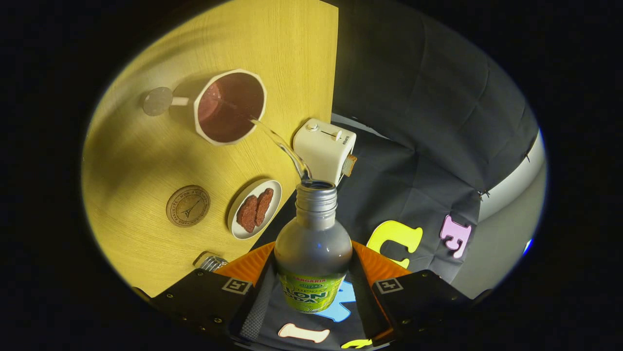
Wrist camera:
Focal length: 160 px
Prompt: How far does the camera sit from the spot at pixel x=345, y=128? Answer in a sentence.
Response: The spot at pixel x=345, y=128 appears at a camera distance of 1.001 m.

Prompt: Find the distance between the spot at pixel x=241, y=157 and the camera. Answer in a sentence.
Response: Seen from the camera, the spot at pixel x=241, y=157 lies at a depth of 0.286 m.

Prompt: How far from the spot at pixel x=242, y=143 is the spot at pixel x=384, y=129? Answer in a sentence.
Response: Measured in 3D, the distance from the spot at pixel x=384, y=129 to the spot at pixel x=242, y=143 is 0.912 m.

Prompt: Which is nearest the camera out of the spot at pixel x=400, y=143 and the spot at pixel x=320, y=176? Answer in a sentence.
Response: Looking at the spot at pixel x=400, y=143 and the spot at pixel x=320, y=176, what sits nearer the lens is the spot at pixel x=320, y=176.

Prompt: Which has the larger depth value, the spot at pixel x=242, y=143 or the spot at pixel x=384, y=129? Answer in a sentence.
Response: Between the spot at pixel x=242, y=143 and the spot at pixel x=384, y=129, the object deeper in the scene is the spot at pixel x=384, y=129.

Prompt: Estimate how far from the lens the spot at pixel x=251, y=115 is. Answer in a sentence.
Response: The spot at pixel x=251, y=115 lies at roughly 0.143 m from the camera.

